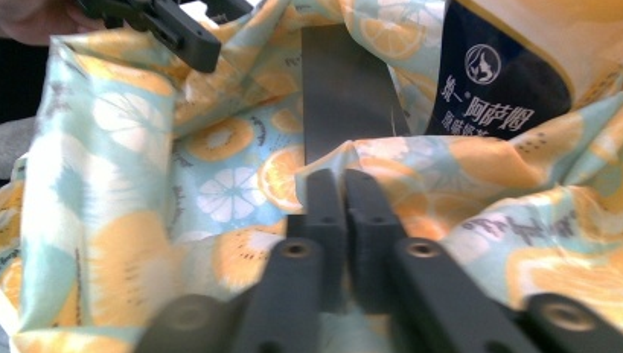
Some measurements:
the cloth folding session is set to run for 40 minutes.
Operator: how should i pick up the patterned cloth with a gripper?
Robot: pinch a raised fold and lift gently
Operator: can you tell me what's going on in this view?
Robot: a crumpled light blue cloth with a yellow and orange citrus print fills most of the view. a flat dark piece and a tan package with a dark label with chinese writing are resting among the folds. black gripper fingers reach in from the bottom, and another black tool pokes in at the upper left.
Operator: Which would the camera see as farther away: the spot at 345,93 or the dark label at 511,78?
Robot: The spot at 345,93.
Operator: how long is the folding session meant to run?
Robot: 40 minutes
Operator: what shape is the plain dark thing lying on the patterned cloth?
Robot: a long flat rectangle
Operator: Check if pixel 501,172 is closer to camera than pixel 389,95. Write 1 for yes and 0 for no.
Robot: 1
